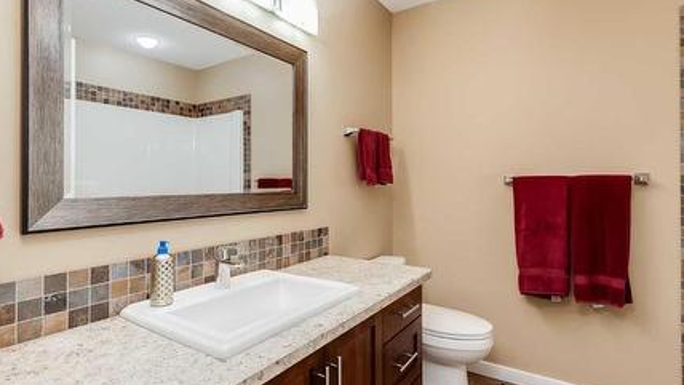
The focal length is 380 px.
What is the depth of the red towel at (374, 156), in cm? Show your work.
Edges: (371, 129), (374, 185)
Physical span ≈ 32.2 cm
Span in pixels = √((374 - 371)² + (185 - 129)²) = 56 px
Distance = focal length · physical span / span in pixels = 380 · 32.2 / 56 = 218.5 cm
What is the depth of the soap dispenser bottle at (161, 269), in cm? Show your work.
Edges: (161, 239), (161, 307)
Physical span ≈ 19.7 cm
Span in pixels = 307 - 239 = 68 px
Distance = focal length · physical span / span in pixels = 380 · 19.7 / 68 = 110.1 cm
